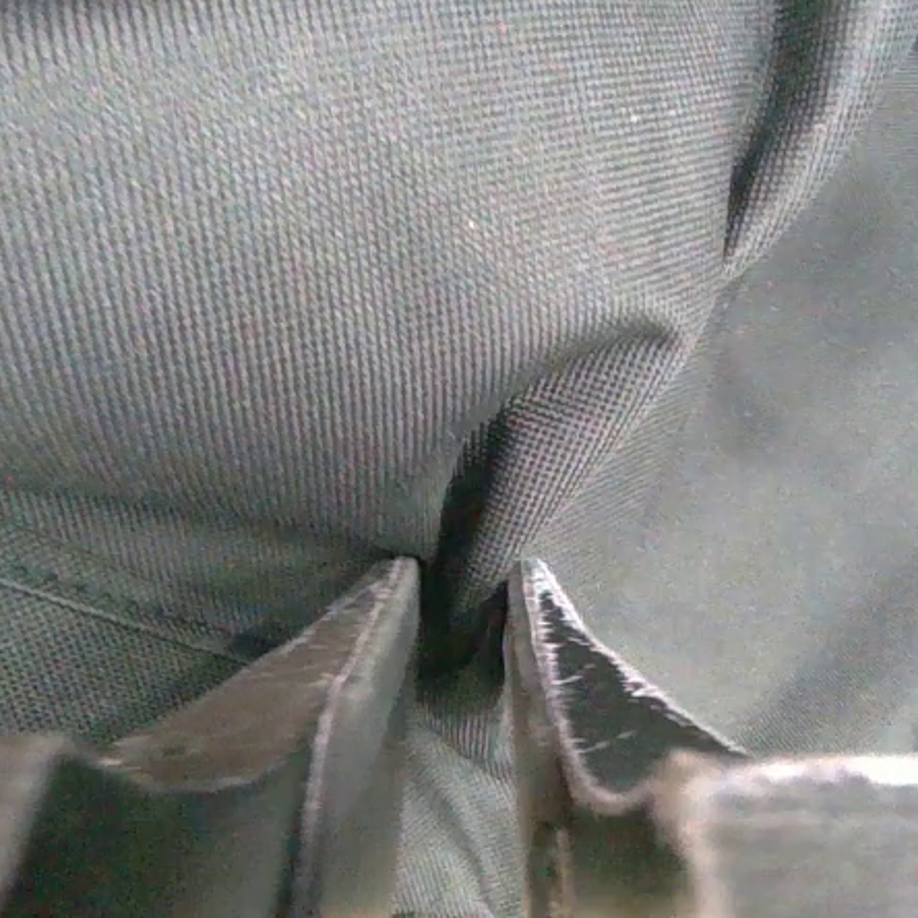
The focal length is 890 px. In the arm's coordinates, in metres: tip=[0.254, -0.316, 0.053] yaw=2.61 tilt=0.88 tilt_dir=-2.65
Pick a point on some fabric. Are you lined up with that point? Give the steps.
Fabric: at (213, 261)
Spot straight below the gripper: (462, 572)
Error right in the picture ≈ -0.047 m
Error up in the picture ≈ 0.048 m
Picture right, in the arm's axes = (cos(yaw), sin(yaw)) = (cos(2.61), sin(2.61)) = (-0.862, 0.507)
Picture up, in the arm's axes = (-sin(yaw), cos(yaw)) = (-0.507, -0.862)
Move = error right × picture right + error up × picture up = -0.047 × (-0.862, 0.507) + 0.048 × (-0.507, -0.862) = (0.016, -0.065) m
Goal = tip + move = (0.254, -0.316) + (0.016, -0.065) = (0.270, -0.381) m
Length of the move = √(0.016² + (-0.065)²) = 0.067 m
Lined up (within 0.02 m)? 0.067 ≥ 0.02, so no
